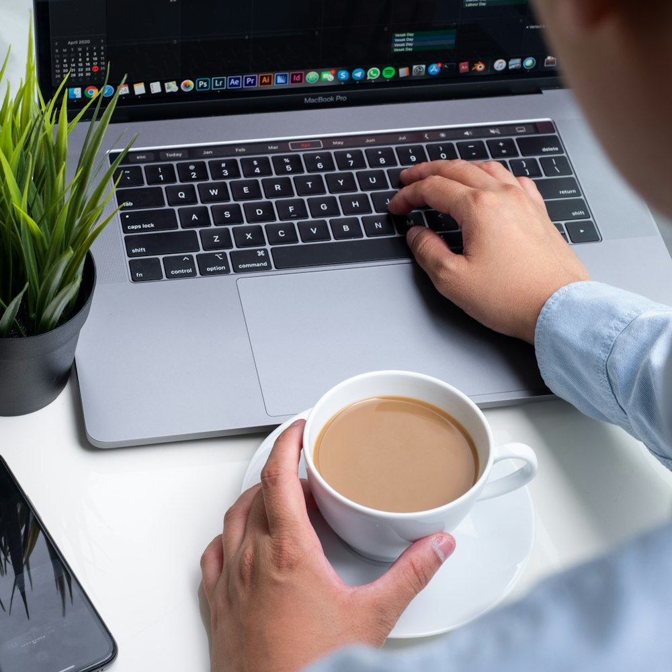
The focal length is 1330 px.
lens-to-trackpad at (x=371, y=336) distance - 730mm
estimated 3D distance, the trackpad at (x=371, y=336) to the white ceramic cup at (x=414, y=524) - 149mm
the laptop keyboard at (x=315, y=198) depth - 785mm
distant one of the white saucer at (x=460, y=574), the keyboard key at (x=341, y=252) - the keyboard key
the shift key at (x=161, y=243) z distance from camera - 753mm
